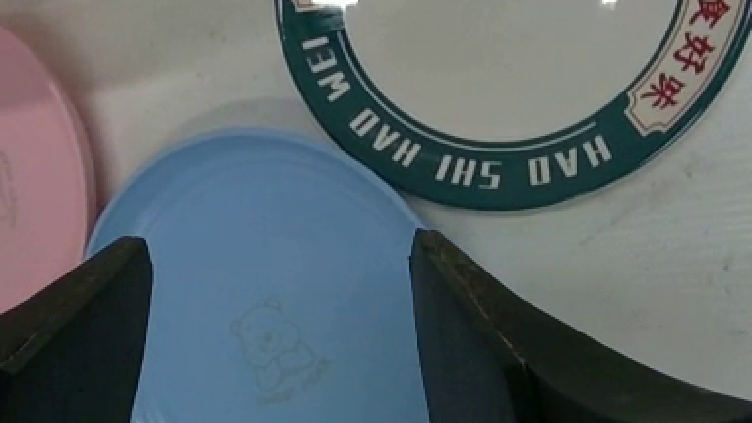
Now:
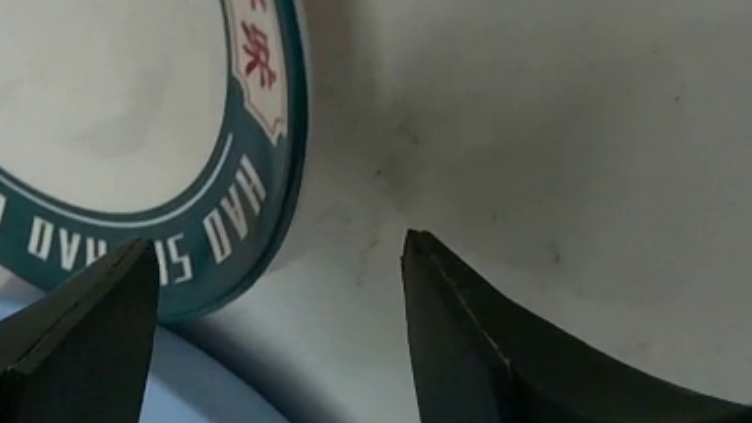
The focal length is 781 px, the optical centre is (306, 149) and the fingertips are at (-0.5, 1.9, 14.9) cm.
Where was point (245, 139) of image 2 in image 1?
[610, 127]
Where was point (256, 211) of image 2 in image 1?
[594, 165]
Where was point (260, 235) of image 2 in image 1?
[589, 180]
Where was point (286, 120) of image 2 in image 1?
[668, 126]
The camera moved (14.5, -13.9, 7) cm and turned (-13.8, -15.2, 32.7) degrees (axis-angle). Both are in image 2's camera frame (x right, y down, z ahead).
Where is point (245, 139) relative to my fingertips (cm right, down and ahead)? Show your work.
Same point in image 1: (610, 127)
Lens distortion: small
Without the rotation = (610, 127) rotated by (13.8, 15.2, -32.7) degrees = (766, -344)
Disparity in x = 766 - 245 = 521 px
Pixels from centre = 766 - 306 = 460 px
Depth = (focal length · move right - pixels from centre · move ahead) / disparity = (781 · 14.5 - 460 · 7) / 521 = (11324.5 - 3220) / 521 = 8104.5 / 521 = 15.6 cm
Right of the camera = (x - centre x) · depth / focal length = (245 - 306) · 15.6 / 781 = -1.2 cm
Down from the camera = (y - centre y) · depth / focal length = (139 - 149) · 15.6 / 781 = -0.2 cm
From the fingertips = (right, down, depth) - fingertips = (-1.2, -0.2, 15.6) - (-0.5, 1.9, 14.9) = (-0.7, -2.1, 0.7) cm
Would the fingertips close on that exact spot? no
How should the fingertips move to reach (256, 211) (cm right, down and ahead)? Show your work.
Same point in image 1: (594, 165)
Lens distortion: small
Without the rotation = (594, 165) rotated by (13.8, 15.2, -32.7) degrees = (769, -288)
Disparity in x = 769 - 256 = 513 px
Pixels from centre = 769 - 306 = 463 px
Depth = (focal length · move right - pixels from centre · move ahead) / disparity = (781 · 14.5 - 463 · 7) / 513 = (11324.5 - 3241) / 513 = 8083.5 / 513 = 15.8 cm
Right of the camera = (x - centre x) · depth / focal length = (256 - 306) · 15.8 / 781 = -1.0 cm
Down from the camera = (y - centre y) · depth / focal length = (211 - 149) · 15.8 / 781 = 1.3 cm
From the fingertips = (right, down, depth) - fingertips = (-1.0, 1.3, 15.8) - (-0.5, 1.9, 14.9) = (-0.5, -0.6, 0.9) cm
Would the fingertips close on that exact spot? maybe
